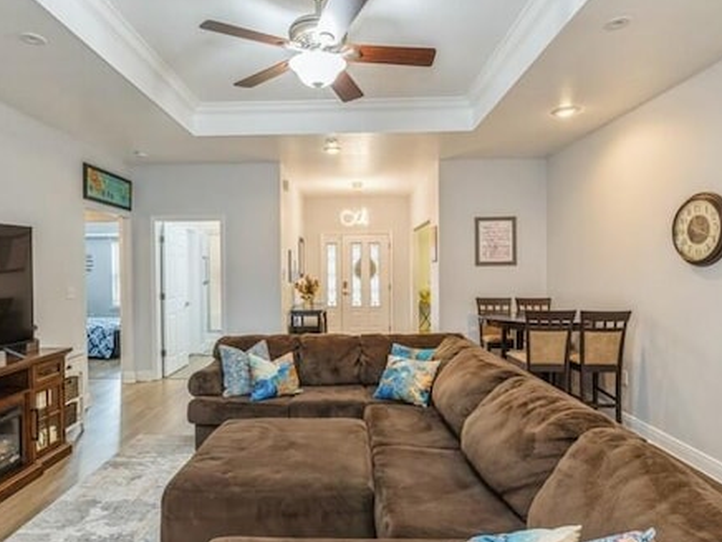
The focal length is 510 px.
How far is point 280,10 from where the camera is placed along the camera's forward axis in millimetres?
3062

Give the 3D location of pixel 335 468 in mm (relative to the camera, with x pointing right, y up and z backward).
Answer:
(-119, -886, -2251)

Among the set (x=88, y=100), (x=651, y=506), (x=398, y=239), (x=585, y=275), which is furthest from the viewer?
(x=398, y=239)

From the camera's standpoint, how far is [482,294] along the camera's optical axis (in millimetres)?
6073

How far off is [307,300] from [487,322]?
2334 millimetres

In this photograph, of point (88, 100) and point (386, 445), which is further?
point (88, 100)

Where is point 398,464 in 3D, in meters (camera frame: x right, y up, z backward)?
(0.16, -0.87, -2.26)

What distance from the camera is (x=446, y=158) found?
597 cm

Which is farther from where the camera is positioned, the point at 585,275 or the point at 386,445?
the point at 585,275

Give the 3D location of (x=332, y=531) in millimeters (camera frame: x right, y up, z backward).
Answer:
(-123, -1075, -2065)

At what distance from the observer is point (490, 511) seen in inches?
72.8

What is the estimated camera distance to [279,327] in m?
6.08

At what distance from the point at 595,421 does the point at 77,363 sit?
4332mm

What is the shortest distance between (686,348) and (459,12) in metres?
2.76

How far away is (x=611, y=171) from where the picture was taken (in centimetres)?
470

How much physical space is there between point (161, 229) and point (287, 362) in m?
3.20

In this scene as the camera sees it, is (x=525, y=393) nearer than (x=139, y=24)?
Yes

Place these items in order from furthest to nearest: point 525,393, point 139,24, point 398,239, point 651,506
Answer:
point 398,239 > point 139,24 > point 525,393 > point 651,506

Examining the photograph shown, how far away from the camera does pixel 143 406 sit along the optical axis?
15.8ft

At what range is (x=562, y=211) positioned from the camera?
18.6 feet

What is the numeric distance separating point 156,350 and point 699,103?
5.71 meters

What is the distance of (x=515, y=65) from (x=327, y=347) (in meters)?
2.47

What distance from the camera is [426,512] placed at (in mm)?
1827
